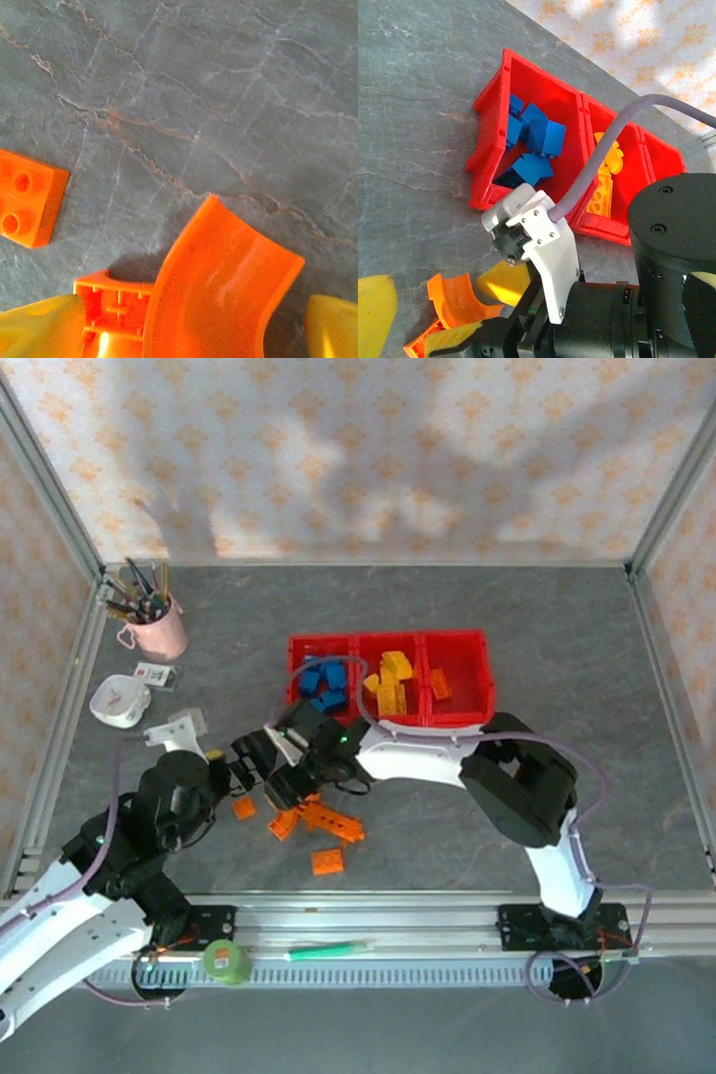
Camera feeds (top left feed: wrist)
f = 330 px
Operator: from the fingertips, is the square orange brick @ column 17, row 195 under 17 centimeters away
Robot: Yep
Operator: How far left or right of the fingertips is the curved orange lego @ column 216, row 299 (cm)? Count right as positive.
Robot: +0.6
